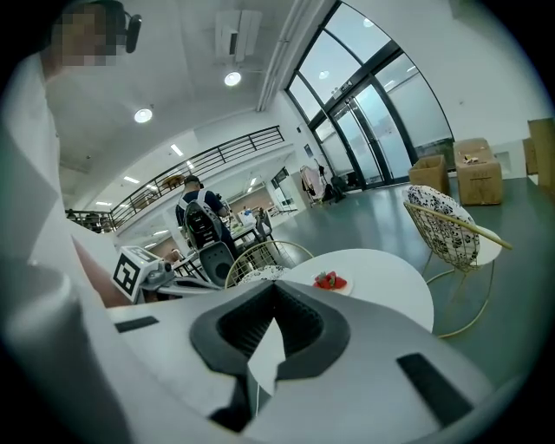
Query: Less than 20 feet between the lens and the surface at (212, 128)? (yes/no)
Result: yes
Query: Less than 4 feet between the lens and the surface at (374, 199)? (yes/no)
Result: no
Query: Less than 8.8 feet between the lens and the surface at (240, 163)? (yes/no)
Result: no
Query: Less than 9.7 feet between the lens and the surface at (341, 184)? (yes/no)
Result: no
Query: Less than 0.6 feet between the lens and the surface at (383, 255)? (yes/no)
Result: no
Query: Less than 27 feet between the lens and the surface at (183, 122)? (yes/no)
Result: yes
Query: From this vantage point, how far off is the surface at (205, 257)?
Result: 3.9 feet
